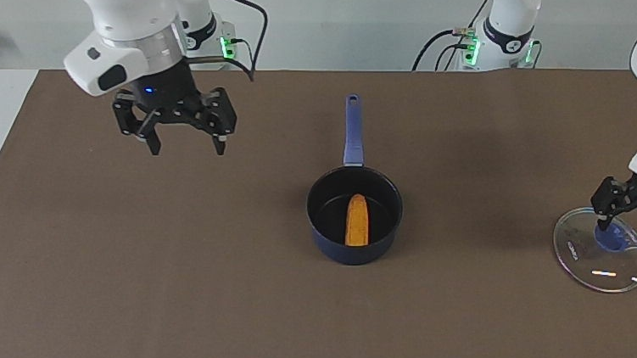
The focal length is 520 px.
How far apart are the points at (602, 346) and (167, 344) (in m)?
0.721
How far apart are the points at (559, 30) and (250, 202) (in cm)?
148.9
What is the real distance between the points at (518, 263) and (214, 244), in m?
0.563
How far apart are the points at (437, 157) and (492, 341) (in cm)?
39.0
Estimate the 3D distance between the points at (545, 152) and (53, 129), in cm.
105.6
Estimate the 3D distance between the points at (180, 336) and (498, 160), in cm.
70.5
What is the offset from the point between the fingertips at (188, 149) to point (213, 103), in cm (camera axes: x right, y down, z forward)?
5.5, -5.5, -8.6
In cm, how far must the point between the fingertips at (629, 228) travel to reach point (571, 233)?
15.8
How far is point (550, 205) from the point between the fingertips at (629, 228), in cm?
19.8
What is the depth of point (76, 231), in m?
0.981
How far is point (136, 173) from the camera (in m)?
1.062
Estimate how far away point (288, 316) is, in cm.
88.8
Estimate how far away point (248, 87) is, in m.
1.209
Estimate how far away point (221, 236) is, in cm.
98.0
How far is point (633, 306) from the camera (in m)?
0.905
